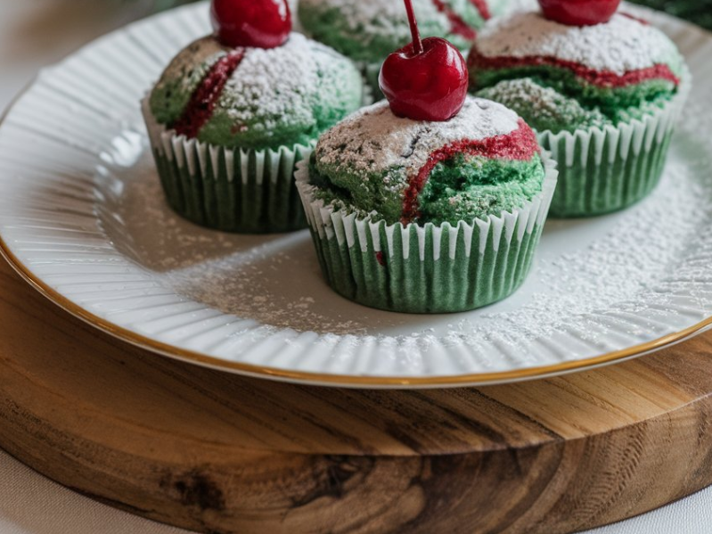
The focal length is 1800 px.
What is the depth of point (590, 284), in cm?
47.8
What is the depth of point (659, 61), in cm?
50.9
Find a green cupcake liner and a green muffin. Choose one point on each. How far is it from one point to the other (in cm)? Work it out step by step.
Green cupcake liner: pixel (425, 254), depth ≈ 45.8 cm
Green muffin: pixel (427, 206), depth ≈ 45.5 cm
Difference in the image plane ≈ 1.2 cm
Depth difference = 45.8 - 45.5 = 0.3 cm
Total distance = sqrt(difference in the image plane^2 + depth difference^2) = sqrt(1.2^2 + 0.3^2) = 1.2 cm
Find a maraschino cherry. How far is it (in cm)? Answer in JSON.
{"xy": [420, 59], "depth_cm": 45.1}
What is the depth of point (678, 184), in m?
0.526
